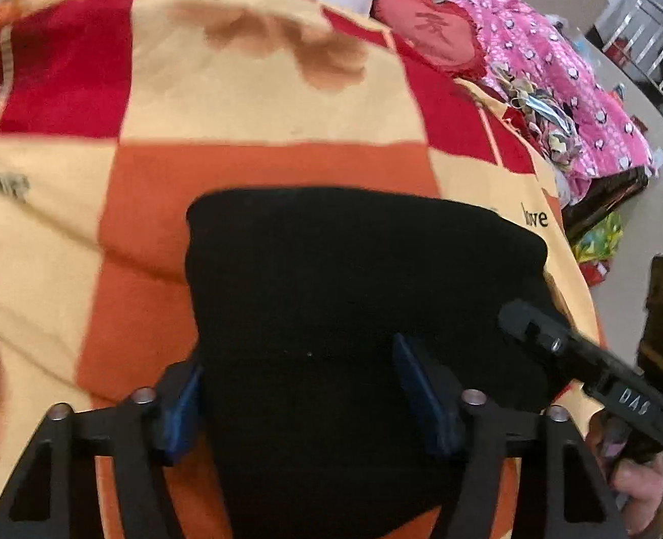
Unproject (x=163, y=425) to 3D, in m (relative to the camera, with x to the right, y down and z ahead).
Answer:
(-0.043, 0.041, 0.066)

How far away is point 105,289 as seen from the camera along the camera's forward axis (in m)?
0.12

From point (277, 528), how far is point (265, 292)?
3.63 inches

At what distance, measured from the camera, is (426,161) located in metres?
0.26

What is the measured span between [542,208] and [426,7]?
761 millimetres

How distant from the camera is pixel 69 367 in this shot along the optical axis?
0.10 meters

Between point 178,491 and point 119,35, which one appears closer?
point 178,491

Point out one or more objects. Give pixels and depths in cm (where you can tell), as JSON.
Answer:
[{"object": "red heart cushion", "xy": [428, 29], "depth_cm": 65.8}, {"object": "black pants", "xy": [337, 273]}, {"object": "pink quilt", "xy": [554, 69]}]

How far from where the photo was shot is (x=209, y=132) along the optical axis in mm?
189

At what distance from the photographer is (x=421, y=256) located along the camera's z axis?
0.461 feet

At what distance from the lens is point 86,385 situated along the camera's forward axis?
3.79 inches

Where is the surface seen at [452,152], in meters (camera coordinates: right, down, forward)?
(0.122, -0.115, 0.281)

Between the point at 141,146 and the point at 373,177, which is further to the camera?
the point at 373,177

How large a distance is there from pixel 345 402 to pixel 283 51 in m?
0.25

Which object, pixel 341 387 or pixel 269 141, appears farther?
pixel 269 141

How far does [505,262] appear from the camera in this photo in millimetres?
164

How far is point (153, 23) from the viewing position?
0.16 m

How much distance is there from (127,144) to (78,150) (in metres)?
0.04
